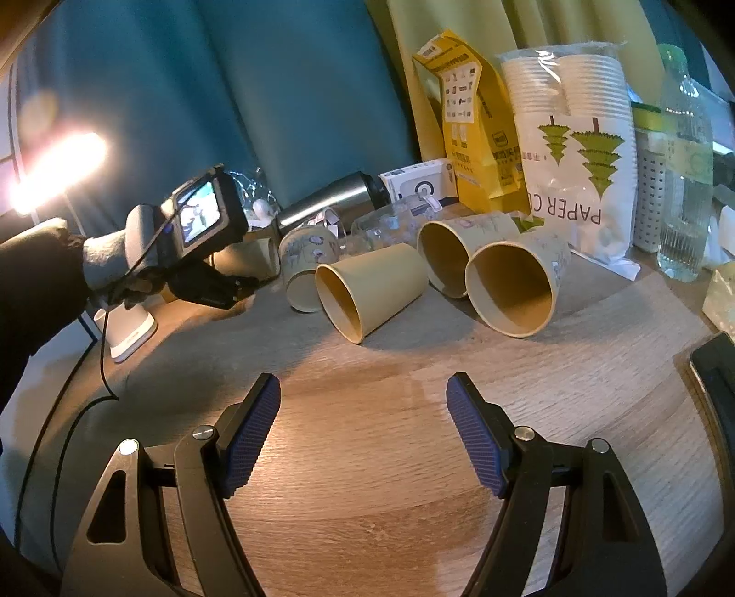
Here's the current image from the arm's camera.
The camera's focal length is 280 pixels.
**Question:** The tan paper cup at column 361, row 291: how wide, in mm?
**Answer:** My estimate is 59 millimetres.

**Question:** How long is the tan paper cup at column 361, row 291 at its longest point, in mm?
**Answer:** Estimated 100 millimetres.

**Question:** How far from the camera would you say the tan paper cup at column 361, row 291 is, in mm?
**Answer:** The depth is 208 millimetres.

